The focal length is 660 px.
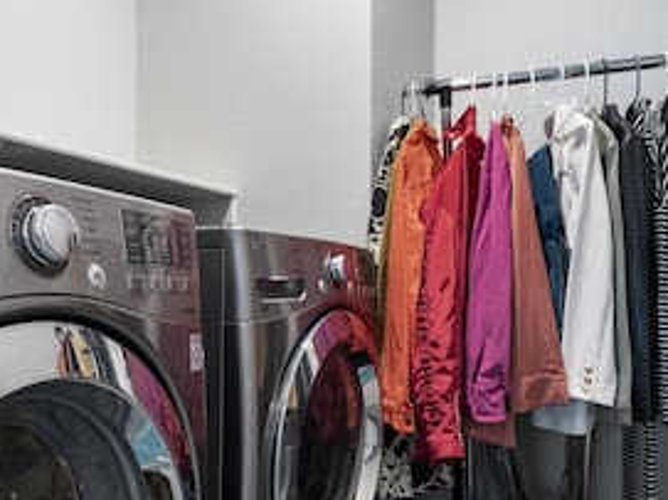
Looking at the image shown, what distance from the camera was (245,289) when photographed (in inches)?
38.5

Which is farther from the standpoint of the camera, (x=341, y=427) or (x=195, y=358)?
(x=341, y=427)

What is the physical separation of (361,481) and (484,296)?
1.45 feet

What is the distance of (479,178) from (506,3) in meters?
0.81

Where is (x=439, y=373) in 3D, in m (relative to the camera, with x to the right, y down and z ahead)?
(0.21, 0.25, 1.36)

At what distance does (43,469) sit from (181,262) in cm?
30

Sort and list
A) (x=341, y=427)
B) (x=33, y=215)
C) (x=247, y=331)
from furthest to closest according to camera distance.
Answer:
(x=341, y=427), (x=247, y=331), (x=33, y=215)

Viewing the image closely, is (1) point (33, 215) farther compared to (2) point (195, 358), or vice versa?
(2) point (195, 358)

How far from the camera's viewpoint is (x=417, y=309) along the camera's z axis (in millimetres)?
1431

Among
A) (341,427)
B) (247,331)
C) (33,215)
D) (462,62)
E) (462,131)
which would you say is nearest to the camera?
(33,215)

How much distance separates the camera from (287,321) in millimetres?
1056

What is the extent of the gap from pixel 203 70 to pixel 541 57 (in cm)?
96

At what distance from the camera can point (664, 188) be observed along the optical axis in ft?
4.53

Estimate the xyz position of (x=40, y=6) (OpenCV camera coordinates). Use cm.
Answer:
(-71, -58, 155)

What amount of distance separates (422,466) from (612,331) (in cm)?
51

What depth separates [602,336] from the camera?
132 cm

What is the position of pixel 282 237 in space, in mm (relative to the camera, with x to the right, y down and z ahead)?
(-88, -17, 1069)

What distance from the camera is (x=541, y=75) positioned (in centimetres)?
160

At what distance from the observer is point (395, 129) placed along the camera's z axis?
160 cm

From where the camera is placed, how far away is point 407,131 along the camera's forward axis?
5.14 feet

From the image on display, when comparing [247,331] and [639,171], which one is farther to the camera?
[639,171]

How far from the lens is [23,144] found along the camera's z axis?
1046 mm

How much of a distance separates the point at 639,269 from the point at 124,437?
1.04 m
